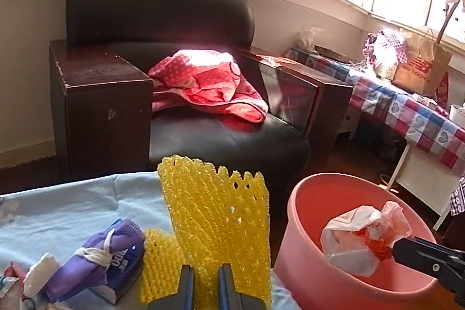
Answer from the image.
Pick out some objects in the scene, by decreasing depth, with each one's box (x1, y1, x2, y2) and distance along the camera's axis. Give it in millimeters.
- white plastic bag: [294, 26, 323, 53]; 1645 mm
- brown paper bag: [392, 30, 452, 97]; 1257 mm
- red cloth: [148, 50, 268, 123]; 942 mm
- purple plastic package: [40, 219, 144, 303]; 232 mm
- white plastic bag: [321, 201, 411, 276]; 198 mm

